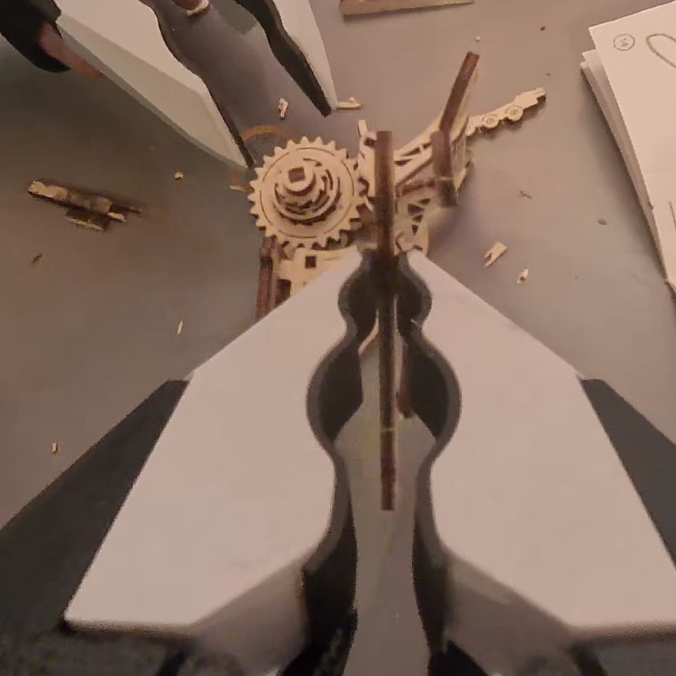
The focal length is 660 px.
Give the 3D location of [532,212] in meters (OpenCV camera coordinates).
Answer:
(0.064, -0.041, 0.209)

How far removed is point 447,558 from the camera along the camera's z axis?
0.230ft

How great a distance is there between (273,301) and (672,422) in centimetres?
11.5

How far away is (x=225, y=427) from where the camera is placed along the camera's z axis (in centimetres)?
8.7

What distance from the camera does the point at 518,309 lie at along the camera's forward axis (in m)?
0.198

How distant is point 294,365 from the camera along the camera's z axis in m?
0.098

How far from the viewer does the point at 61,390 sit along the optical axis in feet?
0.774

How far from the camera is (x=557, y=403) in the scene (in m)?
0.089

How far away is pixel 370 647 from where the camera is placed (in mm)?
177

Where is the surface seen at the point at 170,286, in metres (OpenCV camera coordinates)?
(-0.059, -0.019, 0.239)

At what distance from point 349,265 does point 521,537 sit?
0.212 feet

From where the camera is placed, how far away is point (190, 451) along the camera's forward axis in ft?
0.277
